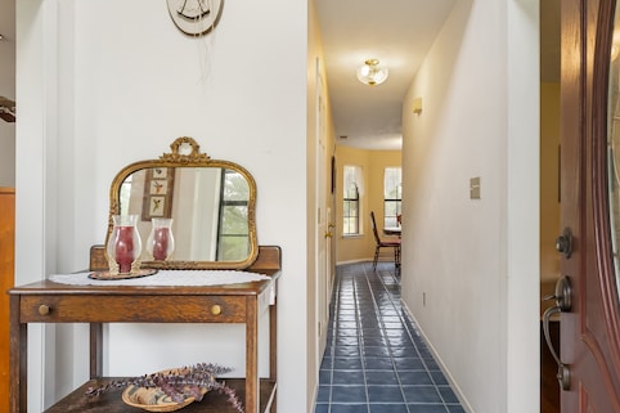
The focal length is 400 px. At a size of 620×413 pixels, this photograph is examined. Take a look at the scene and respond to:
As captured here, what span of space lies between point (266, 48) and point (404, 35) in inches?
60.3

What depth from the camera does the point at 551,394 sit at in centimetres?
237

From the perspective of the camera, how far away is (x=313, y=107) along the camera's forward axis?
91.3 inches

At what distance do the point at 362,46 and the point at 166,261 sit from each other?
2337 millimetres

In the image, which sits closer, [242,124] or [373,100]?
[242,124]

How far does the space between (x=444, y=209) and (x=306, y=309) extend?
1.36 meters

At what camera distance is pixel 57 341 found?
1882mm

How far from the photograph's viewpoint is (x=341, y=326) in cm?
390

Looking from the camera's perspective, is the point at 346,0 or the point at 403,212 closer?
the point at 346,0

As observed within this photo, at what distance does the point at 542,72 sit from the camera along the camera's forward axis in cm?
368

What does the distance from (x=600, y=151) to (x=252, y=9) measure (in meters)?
1.62

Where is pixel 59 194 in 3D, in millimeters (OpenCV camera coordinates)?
(-1111, -52, 1892)

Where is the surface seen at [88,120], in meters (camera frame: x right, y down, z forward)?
(-1.05, -0.41, 2.00)

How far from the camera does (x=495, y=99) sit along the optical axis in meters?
1.81

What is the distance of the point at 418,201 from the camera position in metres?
3.80

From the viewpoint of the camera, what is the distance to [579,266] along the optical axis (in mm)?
926

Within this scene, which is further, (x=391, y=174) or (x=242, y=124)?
(x=391, y=174)

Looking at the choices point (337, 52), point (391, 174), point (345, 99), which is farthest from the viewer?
point (391, 174)

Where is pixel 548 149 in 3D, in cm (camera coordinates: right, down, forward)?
(238, -56, 385)

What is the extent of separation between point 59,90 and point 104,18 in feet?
1.35

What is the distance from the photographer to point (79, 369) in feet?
6.52

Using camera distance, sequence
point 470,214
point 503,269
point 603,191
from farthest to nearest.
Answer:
point 470,214 → point 503,269 → point 603,191

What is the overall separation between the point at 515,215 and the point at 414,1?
160 centimetres
